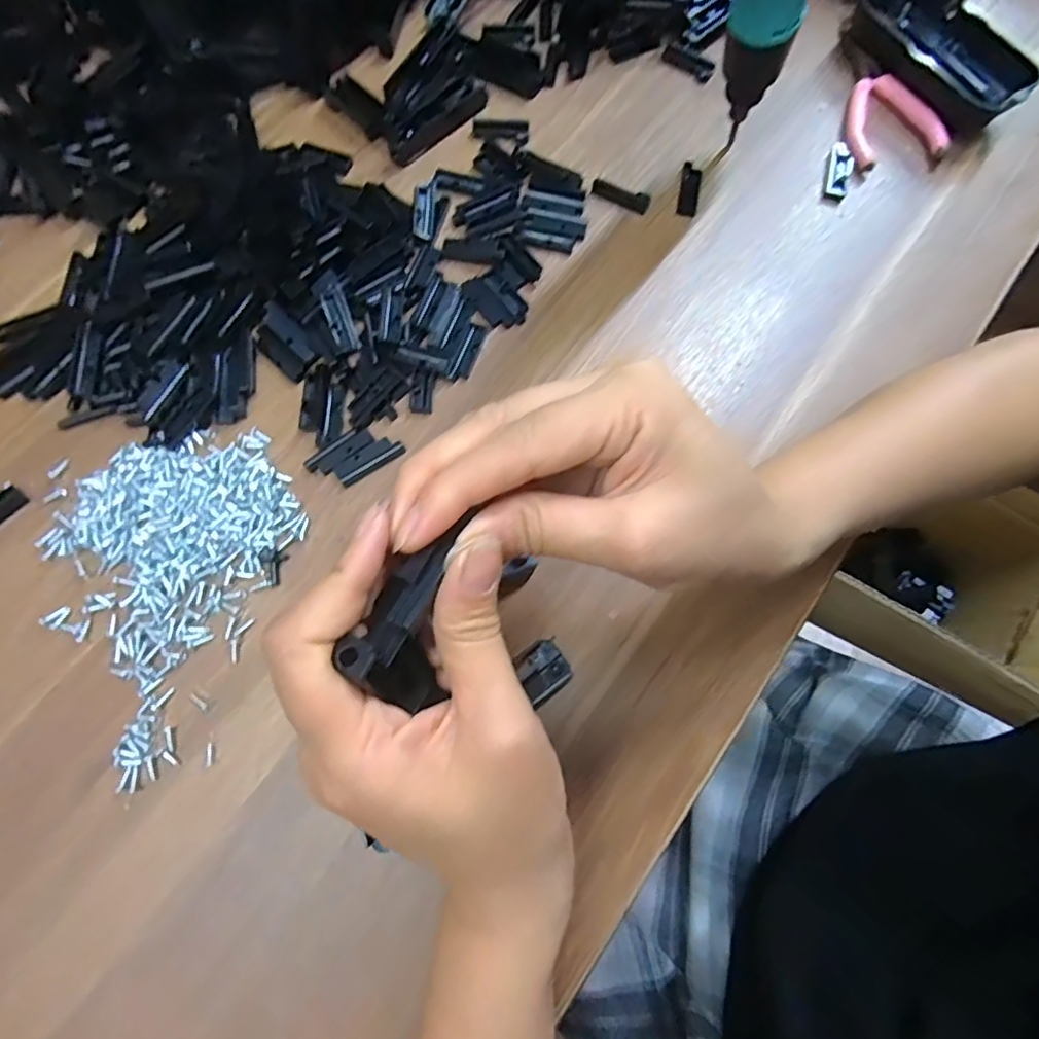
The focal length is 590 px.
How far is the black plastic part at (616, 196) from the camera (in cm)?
33.8
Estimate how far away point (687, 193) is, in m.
0.338
